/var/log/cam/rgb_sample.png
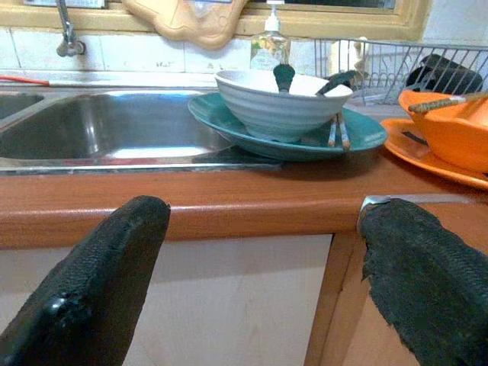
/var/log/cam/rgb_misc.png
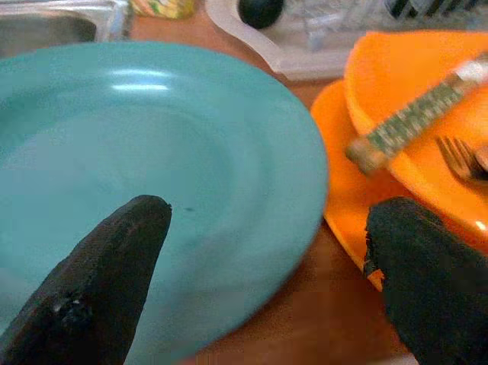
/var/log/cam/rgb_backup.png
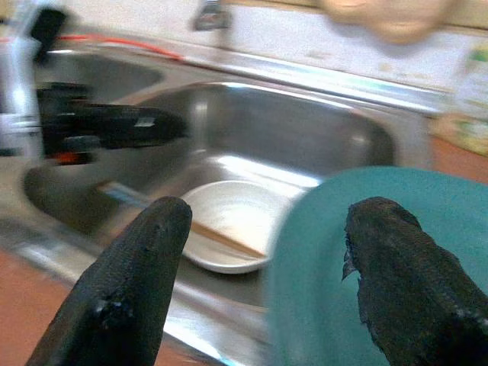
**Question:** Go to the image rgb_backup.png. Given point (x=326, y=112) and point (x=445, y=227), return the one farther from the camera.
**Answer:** Point (x=326, y=112).

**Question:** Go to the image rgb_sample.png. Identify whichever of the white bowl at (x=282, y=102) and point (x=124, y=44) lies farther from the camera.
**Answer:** Point (x=124, y=44).

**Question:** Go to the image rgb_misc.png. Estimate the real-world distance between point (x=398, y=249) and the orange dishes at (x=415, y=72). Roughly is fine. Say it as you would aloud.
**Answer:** Sixteen centimetres.

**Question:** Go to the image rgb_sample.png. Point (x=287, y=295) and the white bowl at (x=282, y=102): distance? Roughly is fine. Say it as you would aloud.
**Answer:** Twenty-one centimetres.

